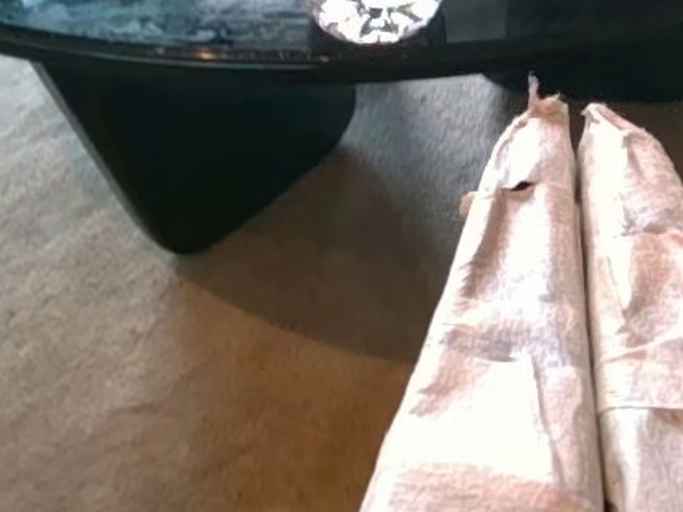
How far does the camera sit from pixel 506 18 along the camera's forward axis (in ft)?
1.513

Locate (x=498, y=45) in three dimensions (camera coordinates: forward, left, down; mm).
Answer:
(453, -71, -94)

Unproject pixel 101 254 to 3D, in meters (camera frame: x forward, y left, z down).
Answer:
(0.971, 0.213, -0.002)

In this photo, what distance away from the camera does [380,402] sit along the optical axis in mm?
845

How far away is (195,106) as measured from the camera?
0.836 meters

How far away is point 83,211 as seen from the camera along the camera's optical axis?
3.292 ft

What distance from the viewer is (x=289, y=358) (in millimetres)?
882

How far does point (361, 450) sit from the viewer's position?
823 mm

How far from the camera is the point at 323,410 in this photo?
84.9 centimetres

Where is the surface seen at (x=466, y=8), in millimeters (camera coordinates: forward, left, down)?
(468, -59, -114)

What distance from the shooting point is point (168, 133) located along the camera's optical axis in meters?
0.827

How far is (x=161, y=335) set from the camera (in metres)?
0.908
